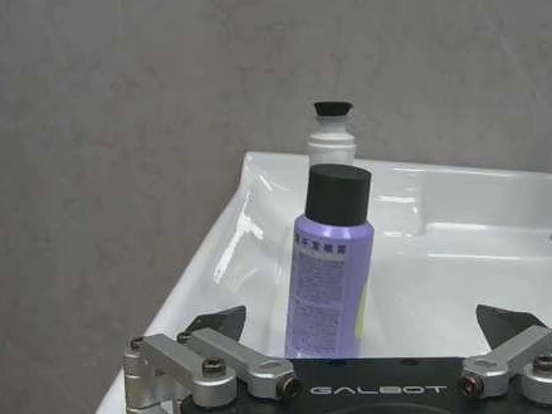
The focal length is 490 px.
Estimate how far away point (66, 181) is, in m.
0.599
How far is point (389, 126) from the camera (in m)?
0.599
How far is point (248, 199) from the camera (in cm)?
52.4
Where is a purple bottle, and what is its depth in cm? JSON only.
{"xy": [332, 235], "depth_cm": 25.0}
